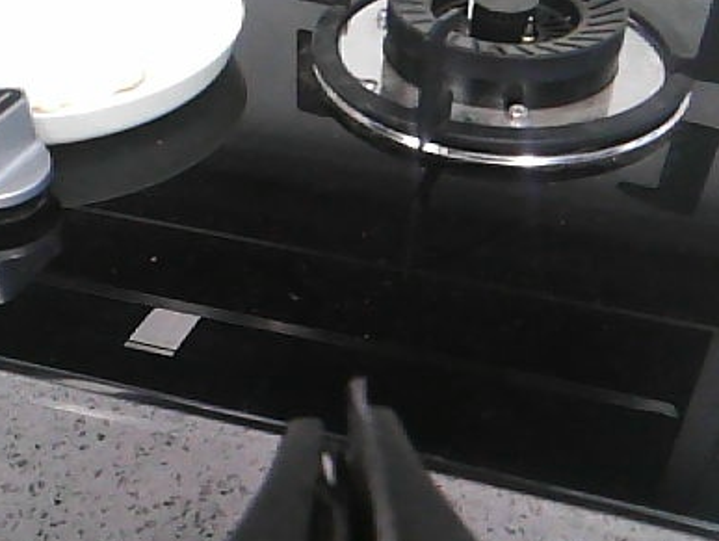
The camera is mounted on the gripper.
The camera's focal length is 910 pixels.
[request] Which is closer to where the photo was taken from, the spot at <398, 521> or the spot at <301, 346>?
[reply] The spot at <398, 521>
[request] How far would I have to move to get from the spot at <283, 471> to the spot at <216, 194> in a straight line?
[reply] About 268 mm
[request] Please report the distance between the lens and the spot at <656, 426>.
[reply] About 277 mm
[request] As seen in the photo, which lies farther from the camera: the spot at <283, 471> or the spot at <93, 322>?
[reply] The spot at <93, 322>
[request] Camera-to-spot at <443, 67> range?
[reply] About 387 mm
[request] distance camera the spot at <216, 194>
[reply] About 355 mm
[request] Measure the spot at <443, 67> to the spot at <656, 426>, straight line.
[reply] About 179 mm
